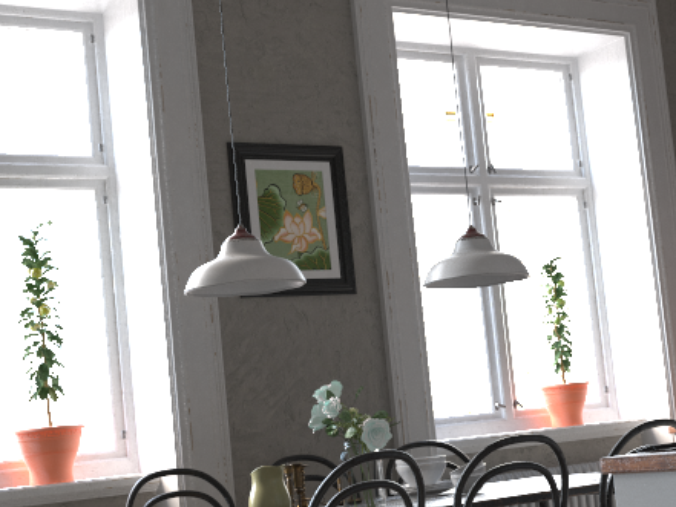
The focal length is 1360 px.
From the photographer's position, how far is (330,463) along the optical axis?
5196 millimetres

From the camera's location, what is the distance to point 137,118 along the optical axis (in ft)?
17.5

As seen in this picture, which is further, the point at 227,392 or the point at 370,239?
the point at 370,239

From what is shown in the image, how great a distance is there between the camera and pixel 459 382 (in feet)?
34.7

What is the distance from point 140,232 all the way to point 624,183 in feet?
8.27

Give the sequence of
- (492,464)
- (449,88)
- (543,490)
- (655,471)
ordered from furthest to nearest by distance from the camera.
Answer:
(449,88) > (492,464) > (543,490) > (655,471)

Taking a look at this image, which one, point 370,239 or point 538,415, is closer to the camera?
point 370,239

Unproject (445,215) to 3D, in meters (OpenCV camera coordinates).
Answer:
(0.85, -0.30, 10.76)

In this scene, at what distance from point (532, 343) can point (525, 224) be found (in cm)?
99

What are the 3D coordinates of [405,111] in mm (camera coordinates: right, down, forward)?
(537, -1123, 10733)

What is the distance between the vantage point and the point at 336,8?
5763 mm

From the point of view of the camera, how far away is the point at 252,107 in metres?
5.48

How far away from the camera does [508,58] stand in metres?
6.69

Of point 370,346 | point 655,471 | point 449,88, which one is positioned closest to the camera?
point 655,471

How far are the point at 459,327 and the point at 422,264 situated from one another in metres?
0.58

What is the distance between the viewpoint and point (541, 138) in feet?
37.4

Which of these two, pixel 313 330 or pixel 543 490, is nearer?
pixel 543 490

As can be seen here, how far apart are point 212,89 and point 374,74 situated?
0.75 meters

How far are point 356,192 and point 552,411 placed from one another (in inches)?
59.8

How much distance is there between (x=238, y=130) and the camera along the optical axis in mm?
5434

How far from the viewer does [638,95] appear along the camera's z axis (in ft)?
21.4

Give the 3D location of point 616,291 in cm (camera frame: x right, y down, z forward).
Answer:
(138, 19, 665)

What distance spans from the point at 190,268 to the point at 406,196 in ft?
3.47
